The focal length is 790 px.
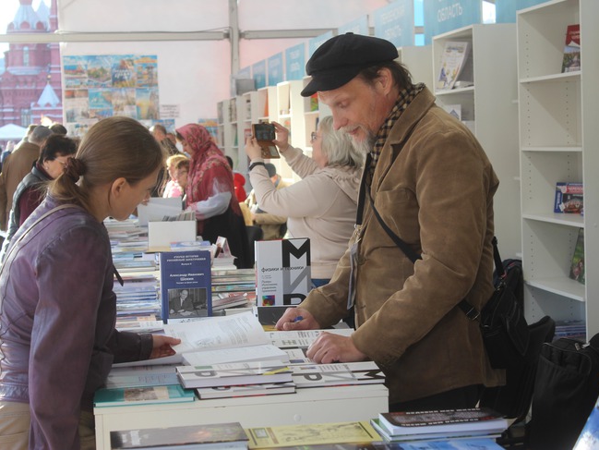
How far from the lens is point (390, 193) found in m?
1.85

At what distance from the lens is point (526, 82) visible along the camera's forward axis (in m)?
4.38

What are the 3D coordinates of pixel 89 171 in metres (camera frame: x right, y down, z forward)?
(-0.44, -0.11, 1.67)

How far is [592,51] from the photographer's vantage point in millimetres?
3791

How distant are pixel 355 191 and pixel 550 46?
5.49 ft

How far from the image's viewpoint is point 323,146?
357cm

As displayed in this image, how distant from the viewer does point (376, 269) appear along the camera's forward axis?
191 cm

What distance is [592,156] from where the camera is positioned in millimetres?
3816

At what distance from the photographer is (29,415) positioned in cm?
162

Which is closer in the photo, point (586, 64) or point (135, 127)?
point (135, 127)

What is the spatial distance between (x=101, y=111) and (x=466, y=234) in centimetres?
1281

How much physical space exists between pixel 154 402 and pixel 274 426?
0.24m

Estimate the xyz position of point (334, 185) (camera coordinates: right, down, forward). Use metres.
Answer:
(0.15, -0.17, 3.46)

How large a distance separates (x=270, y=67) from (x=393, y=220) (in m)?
9.41

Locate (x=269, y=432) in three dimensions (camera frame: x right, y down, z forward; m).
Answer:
(-0.05, 0.33, 1.27)

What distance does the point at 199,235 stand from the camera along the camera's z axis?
5.31 m

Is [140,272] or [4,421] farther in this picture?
[140,272]

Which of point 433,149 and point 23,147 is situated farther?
point 23,147

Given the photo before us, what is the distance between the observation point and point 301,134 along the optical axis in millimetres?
9008

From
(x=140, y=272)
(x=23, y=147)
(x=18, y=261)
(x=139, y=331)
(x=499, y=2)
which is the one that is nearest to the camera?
(x=18, y=261)

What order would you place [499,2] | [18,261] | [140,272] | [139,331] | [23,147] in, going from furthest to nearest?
[23,147], [499,2], [140,272], [139,331], [18,261]

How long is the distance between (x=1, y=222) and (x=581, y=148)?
496cm

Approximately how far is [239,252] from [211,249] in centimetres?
145
